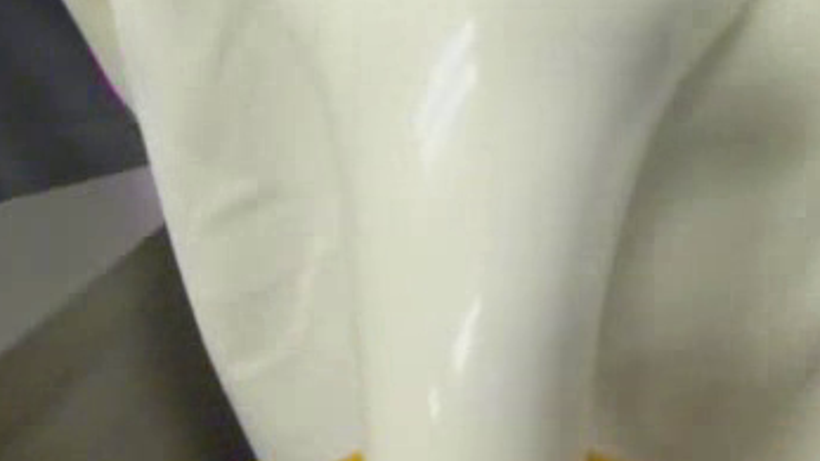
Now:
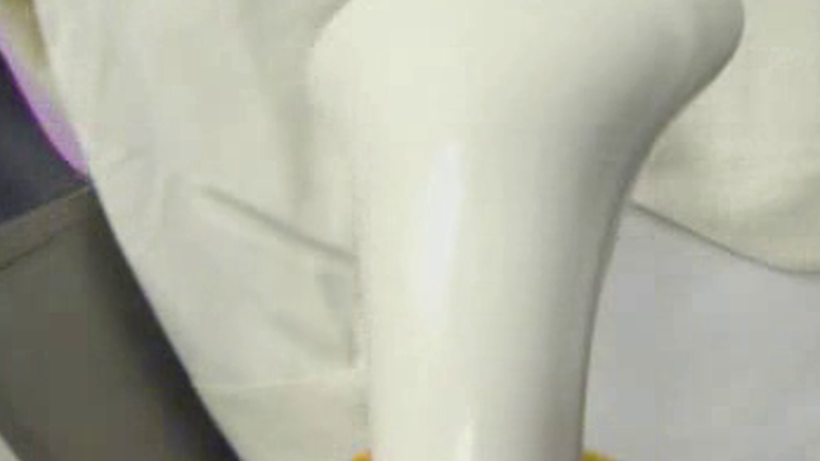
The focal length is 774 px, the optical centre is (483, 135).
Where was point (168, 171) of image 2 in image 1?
[332, 249]
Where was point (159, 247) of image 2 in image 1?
[291, 380]
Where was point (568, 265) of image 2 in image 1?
moved
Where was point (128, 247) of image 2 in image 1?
[229, 369]
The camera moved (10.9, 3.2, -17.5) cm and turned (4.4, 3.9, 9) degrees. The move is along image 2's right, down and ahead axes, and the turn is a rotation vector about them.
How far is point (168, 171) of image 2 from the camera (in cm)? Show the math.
In image 1: (332, 249)
Lens distortion: too large to triangulate
Depth ≈ 35.1 cm
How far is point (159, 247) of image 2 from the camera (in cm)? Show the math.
In image 1: (291, 380)
Lens distortion: too large to triangulate
Depth ≈ 35.2 cm
